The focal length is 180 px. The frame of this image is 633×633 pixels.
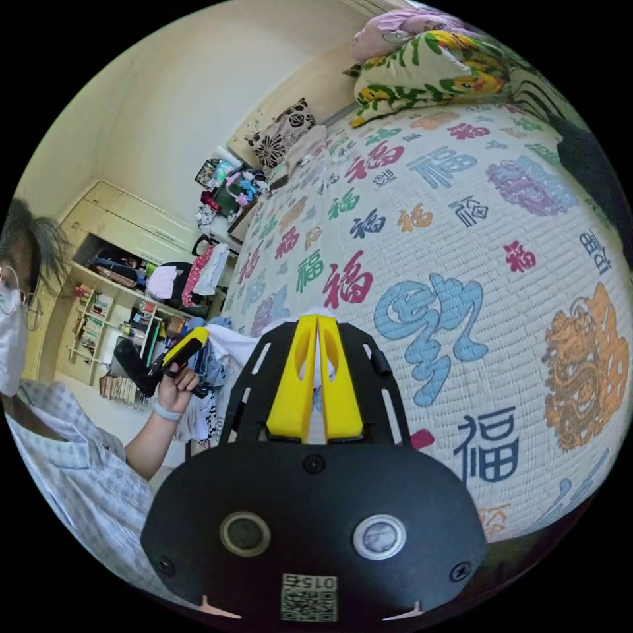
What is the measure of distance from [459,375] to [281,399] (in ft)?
0.608

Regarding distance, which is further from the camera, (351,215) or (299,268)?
(299,268)

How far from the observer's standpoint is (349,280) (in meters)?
0.304

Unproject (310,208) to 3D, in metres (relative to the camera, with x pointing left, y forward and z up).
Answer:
(0.018, 0.520, 0.355)

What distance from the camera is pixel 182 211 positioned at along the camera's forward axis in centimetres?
179.5

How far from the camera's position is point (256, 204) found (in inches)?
51.16

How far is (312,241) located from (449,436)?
18.12 inches

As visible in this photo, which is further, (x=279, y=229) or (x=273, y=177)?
(x=273, y=177)

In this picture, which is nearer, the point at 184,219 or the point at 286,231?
the point at 286,231

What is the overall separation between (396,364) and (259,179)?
1.661 m

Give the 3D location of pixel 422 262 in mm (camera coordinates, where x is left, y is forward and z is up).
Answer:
(-145, 221, 81)

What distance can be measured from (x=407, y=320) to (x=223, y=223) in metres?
2.064

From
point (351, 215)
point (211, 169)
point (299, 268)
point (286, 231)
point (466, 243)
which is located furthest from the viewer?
point (211, 169)

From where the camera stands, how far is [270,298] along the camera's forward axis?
48.4 centimetres

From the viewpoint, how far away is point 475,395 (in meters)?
0.135

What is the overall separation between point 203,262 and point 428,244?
1.682 metres

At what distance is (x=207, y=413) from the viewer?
48.9cm

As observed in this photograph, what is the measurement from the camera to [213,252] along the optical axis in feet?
4.316

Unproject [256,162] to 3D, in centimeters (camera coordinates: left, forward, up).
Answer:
(54.1, 125.3, 143.8)

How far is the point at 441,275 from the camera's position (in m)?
0.198

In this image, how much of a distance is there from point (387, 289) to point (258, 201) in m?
1.452

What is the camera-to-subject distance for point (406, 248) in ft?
0.800

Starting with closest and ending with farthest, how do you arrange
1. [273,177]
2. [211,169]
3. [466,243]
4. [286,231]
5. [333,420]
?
1. [333,420]
2. [466,243]
3. [286,231]
4. [273,177]
5. [211,169]
